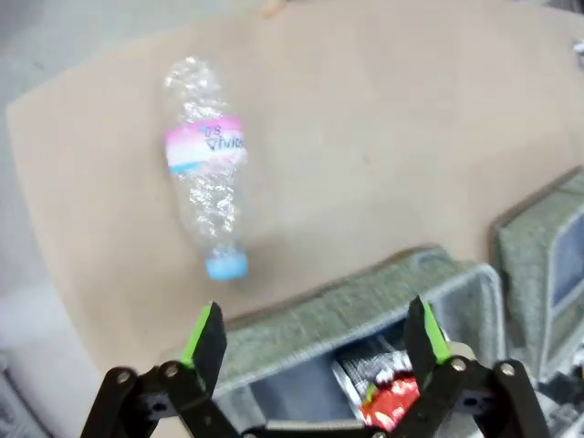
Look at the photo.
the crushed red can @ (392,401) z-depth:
29.3 cm
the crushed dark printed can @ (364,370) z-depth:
28.0 cm
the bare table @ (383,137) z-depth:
30.6 cm
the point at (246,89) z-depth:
27.3 cm
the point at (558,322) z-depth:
39.0 cm
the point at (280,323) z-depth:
26.8 cm
